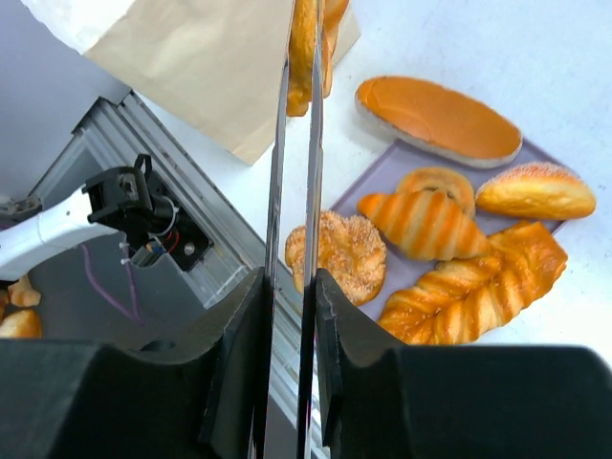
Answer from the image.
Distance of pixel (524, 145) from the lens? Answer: Approx. 45.3 centimetres.
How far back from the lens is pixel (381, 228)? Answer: Approx. 43.4 centimetres.
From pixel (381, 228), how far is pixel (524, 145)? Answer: Approx. 20.7 centimetres.
